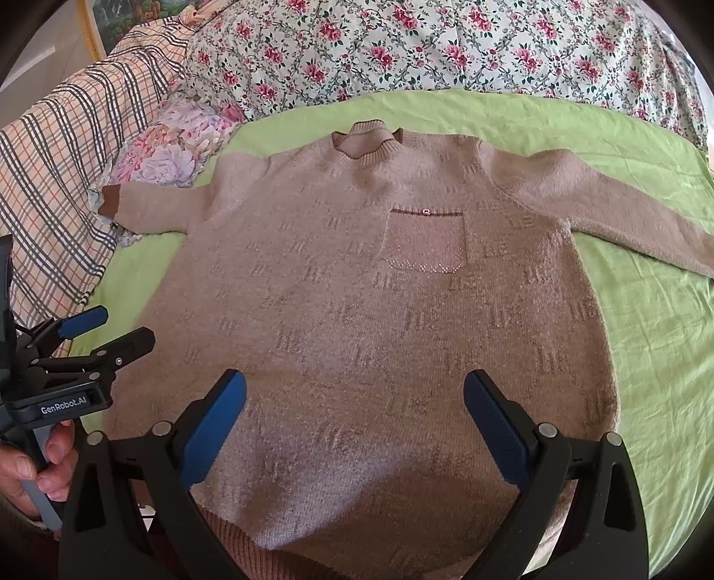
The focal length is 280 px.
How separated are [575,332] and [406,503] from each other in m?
0.16

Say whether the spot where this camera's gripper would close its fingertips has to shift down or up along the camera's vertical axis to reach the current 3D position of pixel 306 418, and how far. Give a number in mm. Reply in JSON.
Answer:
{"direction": "down", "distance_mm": 38}

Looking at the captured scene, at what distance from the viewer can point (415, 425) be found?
14.9 centimetres

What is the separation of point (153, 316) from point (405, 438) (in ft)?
0.95

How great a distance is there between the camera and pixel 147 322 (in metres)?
0.25

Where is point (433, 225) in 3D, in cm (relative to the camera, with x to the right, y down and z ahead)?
(7.7, -7.0, 25.7)

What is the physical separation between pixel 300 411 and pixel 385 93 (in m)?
0.56

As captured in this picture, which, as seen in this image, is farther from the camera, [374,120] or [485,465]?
[374,120]

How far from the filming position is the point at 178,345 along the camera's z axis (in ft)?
0.73

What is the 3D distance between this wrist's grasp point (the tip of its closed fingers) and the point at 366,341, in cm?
7.5

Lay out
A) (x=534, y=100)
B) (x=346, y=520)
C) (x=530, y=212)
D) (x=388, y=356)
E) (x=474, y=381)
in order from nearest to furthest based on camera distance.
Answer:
(x=474, y=381)
(x=346, y=520)
(x=388, y=356)
(x=530, y=212)
(x=534, y=100)

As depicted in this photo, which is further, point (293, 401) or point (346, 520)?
point (293, 401)

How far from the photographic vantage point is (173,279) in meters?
0.29

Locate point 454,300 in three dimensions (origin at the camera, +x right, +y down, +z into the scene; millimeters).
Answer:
(77, 2, 204)

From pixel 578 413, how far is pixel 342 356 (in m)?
0.17

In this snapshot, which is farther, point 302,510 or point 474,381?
point 302,510

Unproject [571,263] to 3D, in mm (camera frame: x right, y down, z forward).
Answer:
(182, -29, 178)

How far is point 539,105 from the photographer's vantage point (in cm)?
33.2

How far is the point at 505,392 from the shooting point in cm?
14.6

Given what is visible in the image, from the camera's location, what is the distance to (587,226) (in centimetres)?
19.4

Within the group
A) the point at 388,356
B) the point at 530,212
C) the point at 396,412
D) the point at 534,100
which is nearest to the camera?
the point at 396,412

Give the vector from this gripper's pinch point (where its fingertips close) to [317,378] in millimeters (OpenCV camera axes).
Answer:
(-27, 21, 58)

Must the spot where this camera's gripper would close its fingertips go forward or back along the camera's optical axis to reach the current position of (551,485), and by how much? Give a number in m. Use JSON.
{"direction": "back", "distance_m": 0.087}

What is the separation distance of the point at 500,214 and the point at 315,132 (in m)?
0.36

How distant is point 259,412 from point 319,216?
217mm

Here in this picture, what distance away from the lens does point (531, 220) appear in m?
0.23

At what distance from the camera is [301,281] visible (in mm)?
251
